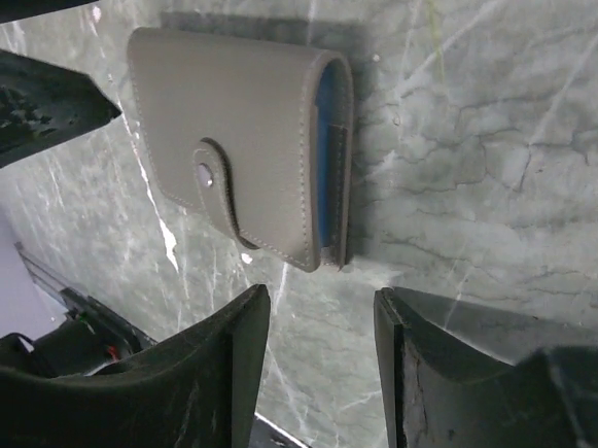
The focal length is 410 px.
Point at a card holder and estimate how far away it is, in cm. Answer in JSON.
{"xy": [234, 123], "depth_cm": 13.5}
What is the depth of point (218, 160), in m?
0.146
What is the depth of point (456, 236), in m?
0.123
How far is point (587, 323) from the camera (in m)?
0.109
